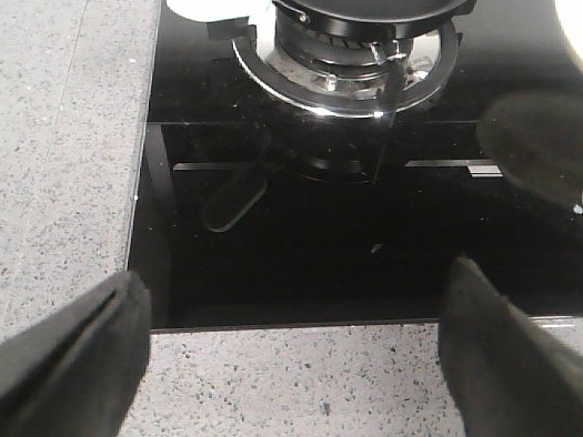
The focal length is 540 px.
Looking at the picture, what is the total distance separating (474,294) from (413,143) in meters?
0.292

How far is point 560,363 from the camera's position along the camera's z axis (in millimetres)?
77

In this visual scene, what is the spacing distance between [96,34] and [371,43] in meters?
0.224

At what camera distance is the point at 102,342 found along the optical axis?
0.293ft

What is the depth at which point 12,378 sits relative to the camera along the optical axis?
0.071 metres

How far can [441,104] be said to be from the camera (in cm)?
40.2

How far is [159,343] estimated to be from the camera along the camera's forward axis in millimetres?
296

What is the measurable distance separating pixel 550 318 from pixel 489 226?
0.065 m

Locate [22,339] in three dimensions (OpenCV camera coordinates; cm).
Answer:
(-3.8, 1.7, 8.1)

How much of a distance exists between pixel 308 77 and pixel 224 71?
0.065 m

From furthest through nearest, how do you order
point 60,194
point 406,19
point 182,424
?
point 60,194 > point 406,19 > point 182,424

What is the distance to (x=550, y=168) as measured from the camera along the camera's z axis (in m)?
0.373

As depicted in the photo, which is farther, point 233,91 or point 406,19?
point 233,91

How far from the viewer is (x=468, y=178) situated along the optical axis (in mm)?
365

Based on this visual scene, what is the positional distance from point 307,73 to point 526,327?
0.335 metres

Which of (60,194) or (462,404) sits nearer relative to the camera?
(462,404)

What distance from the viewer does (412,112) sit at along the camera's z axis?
39.5 cm

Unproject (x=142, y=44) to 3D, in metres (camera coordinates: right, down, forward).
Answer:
(-0.117, -0.137, 0.428)

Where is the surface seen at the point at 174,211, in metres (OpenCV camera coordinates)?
(-0.072, -0.005, 0.340)

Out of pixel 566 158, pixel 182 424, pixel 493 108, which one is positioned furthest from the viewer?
pixel 493 108

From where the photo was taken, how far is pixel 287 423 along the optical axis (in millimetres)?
278

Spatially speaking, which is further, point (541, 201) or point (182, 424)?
point (541, 201)
